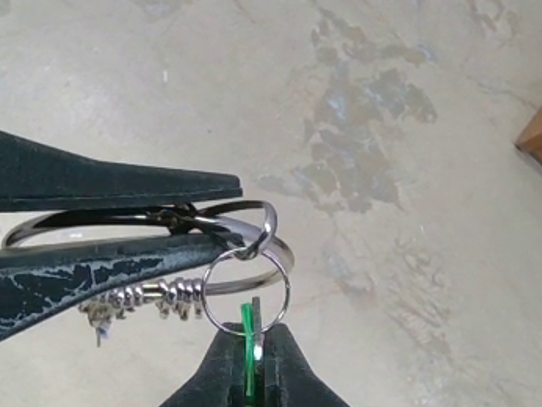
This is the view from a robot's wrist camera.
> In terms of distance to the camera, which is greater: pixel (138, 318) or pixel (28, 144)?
pixel (138, 318)
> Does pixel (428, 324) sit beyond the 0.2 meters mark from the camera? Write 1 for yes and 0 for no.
1
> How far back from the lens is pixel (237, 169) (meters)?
0.473
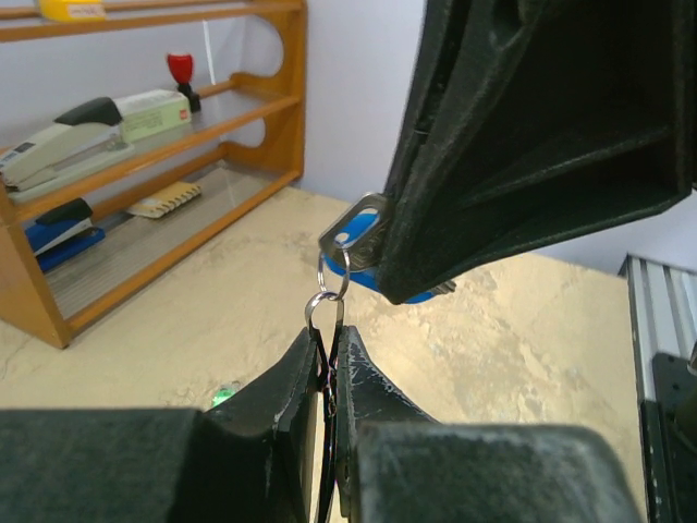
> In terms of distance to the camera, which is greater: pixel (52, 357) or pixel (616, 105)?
pixel (52, 357)
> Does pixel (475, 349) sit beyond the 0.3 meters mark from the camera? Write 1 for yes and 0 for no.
1
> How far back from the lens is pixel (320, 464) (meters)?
0.107
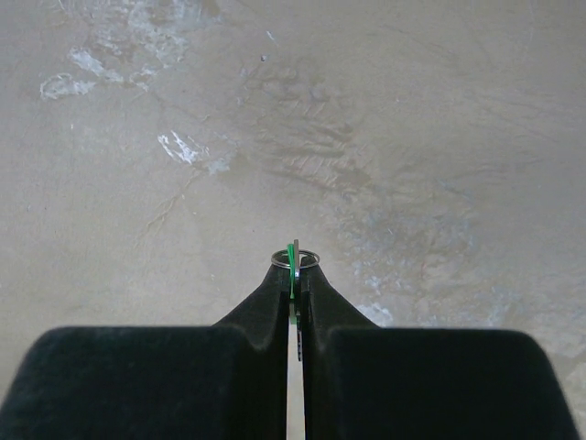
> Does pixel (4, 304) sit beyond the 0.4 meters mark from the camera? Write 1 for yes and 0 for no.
0
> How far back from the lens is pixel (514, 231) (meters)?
0.223
